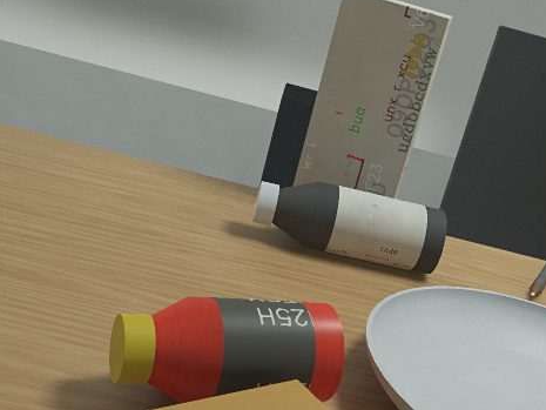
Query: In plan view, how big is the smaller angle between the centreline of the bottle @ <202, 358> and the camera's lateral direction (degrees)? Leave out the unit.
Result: 19
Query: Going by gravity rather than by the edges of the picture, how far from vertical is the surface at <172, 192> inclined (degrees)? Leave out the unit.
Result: 90
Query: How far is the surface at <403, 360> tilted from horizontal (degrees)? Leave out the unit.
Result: 27
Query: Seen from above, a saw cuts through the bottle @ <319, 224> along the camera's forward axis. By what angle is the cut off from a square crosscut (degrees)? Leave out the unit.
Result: 0
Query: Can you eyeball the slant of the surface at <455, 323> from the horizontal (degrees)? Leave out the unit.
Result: 32
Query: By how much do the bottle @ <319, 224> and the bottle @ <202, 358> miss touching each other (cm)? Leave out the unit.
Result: 14.9
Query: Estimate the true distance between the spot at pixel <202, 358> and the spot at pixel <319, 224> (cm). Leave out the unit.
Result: 22.4
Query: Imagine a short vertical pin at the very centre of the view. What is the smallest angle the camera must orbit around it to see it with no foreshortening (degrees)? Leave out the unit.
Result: 19
